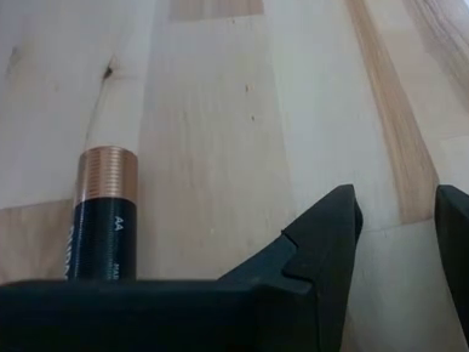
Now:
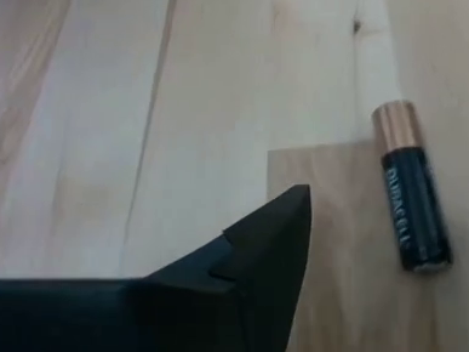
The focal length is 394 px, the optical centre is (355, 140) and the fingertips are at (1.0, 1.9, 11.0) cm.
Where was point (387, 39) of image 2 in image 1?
[139, 85]
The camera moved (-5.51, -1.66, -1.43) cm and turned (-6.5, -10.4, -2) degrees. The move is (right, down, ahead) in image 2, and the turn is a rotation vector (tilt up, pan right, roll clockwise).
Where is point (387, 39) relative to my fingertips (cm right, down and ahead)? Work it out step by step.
In image 1: (139, 85)
Lens distortion: small
Corrected for the turn = (139, 85) rotated by (6.5, 10.4, 2) degrees = (223, 39)
Disparity in x = 223 − 387 = -164 px
Pixels from centre = 223 − 355 = -132 px
Depth = (focal length × move right − pixels from centre × move ahead) / disparity = (394 × (-5.51) − (-132) × (-1.43)) / (-164) = (-2170.94 − 188.76) / (-164) = -2359.7 / (-164) = 14.4 cm
Right of the camera = (x − centre x) × depth / focal length = (387 − 355) × 14.4 / 394 = 1.2 cm
Down from the camera = (y − centre y) × depth / focal length = (39 − 140) × 14.4 / 394 = -3.7 cm
From the fingertips = (right, down, depth) − fingertips = (1.2, -3.7, 14.4) − (1.0, 1.9, 11.0) = (0.2, -5.6, 3.4) cm
Between the fingers? no
